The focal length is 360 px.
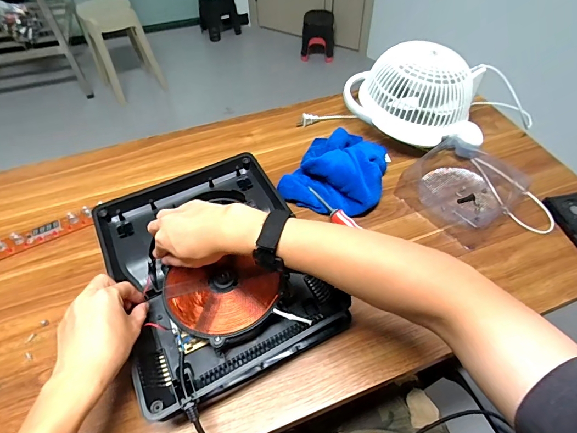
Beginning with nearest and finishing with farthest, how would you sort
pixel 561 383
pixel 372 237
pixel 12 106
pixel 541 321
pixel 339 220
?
pixel 561 383 → pixel 541 321 → pixel 372 237 → pixel 339 220 → pixel 12 106

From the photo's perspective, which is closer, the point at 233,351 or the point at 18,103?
the point at 233,351

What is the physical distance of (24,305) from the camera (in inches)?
21.42

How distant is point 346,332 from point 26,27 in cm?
249.4

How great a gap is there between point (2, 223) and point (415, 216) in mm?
717

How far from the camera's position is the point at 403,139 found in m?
0.694

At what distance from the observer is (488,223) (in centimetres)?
60.2

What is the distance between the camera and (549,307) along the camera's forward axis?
19.66 inches

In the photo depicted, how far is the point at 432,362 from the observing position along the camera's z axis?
455 mm

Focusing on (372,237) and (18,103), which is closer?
(372,237)

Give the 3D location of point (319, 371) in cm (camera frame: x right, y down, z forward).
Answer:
(4.1, 20.0, 46.6)

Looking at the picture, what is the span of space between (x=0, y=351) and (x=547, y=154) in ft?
3.259

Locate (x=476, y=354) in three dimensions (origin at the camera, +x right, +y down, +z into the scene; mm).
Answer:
(151, 111, 285)

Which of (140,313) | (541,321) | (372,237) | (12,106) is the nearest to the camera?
(541,321)

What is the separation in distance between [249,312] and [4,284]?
0.390 metres

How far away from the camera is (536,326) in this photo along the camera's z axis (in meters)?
0.281

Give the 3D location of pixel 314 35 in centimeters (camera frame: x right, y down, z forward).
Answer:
(19.6, -131.7, 262.9)

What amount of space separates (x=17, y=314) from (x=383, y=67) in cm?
74.9

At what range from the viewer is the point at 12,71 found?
7.171ft

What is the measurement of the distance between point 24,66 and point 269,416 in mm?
2583

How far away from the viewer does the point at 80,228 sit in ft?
2.048

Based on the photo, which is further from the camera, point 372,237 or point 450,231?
point 450,231

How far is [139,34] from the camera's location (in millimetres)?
2048
